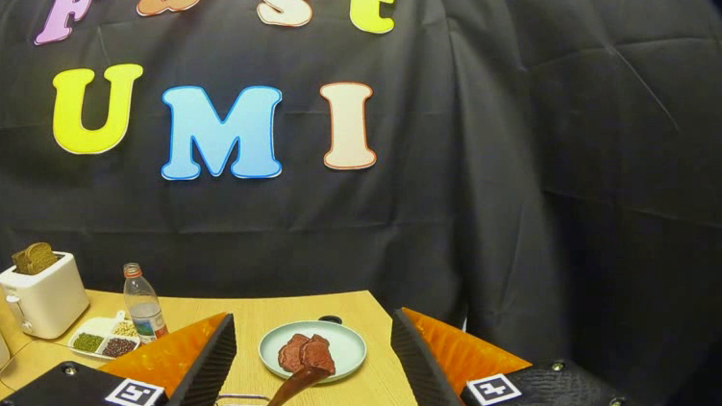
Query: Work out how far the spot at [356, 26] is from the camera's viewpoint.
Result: That's 33.7 in.
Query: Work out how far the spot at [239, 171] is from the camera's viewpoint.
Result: That's 31.9 in.
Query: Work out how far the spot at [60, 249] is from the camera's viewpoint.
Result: That's 25.0 in.
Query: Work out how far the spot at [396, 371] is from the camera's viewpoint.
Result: That's 18.7 in.
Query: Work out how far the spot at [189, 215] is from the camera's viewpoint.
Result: That's 30.7 in.
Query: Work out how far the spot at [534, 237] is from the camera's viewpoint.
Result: That's 28.8 in.
